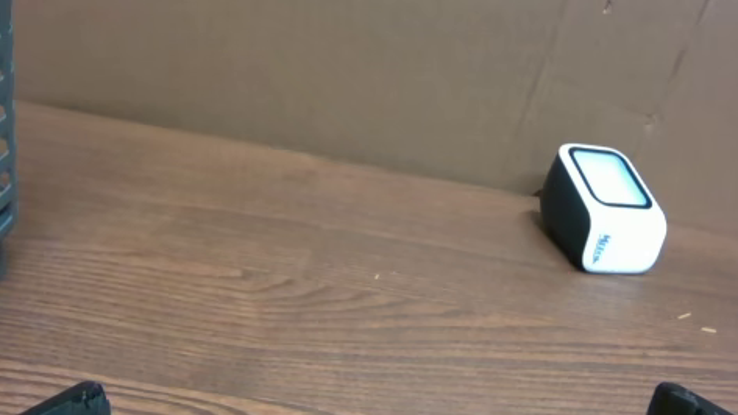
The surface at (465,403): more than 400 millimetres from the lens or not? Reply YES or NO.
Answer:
NO
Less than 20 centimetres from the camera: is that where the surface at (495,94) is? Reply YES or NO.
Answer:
NO
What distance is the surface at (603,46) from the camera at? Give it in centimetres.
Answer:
56.4 centimetres
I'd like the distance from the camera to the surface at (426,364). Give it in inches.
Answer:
13.6 inches
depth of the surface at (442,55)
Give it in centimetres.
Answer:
57.9 centimetres
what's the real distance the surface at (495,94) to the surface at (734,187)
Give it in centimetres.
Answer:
32.9 centimetres
